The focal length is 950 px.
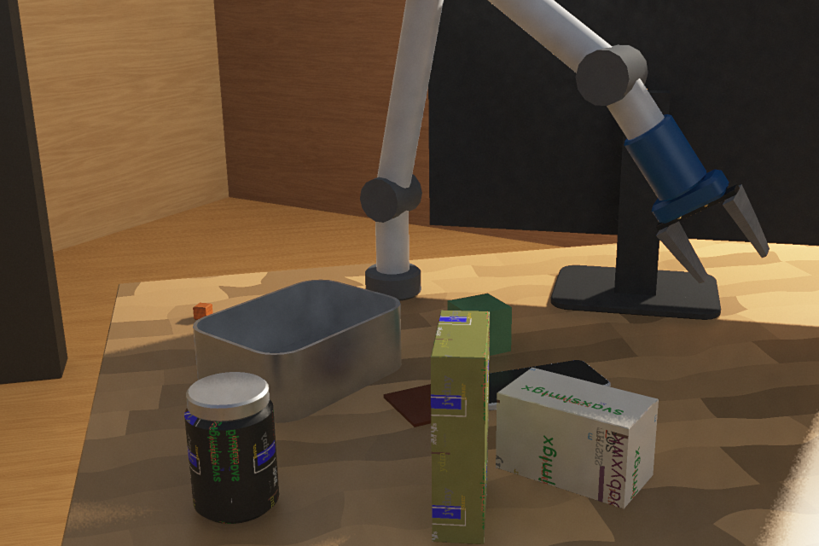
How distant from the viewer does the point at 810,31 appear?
1152 millimetres

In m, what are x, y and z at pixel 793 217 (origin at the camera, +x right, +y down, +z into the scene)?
(0.497, -0.071, 1.224)

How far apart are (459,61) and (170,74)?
335.4 centimetres

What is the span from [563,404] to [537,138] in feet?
1.78

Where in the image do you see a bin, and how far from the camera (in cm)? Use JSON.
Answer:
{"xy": [299, 327], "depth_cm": 115.7}

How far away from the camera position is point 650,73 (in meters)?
1.21

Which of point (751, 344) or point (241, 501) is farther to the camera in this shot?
point (751, 344)

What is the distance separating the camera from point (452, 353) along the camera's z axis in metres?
0.71

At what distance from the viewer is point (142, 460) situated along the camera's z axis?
89.4 cm

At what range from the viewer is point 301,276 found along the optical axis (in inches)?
55.25

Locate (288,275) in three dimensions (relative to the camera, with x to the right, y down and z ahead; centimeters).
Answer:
(-18.0, 0.4, 140.8)

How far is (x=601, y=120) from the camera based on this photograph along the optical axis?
124.6 cm

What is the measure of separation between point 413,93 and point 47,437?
1648 millimetres

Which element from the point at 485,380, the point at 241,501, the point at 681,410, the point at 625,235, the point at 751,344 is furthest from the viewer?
the point at 625,235

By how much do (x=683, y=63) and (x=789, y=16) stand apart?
133 mm

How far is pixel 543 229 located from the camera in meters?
1.31

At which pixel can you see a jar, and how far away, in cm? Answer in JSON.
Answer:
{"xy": [231, 447], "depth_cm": 76.2}

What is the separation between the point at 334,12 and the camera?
4173mm
